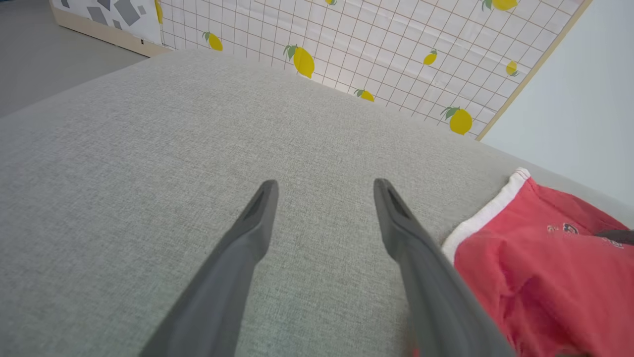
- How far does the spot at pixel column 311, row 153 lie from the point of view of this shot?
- around 223 mm
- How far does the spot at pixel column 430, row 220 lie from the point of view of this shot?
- around 197 mm
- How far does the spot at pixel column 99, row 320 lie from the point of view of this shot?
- around 107 mm
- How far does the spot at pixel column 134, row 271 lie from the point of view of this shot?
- around 124 mm
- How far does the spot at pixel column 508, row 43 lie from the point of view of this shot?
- around 659 mm
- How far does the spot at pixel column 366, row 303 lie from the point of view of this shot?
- around 140 mm
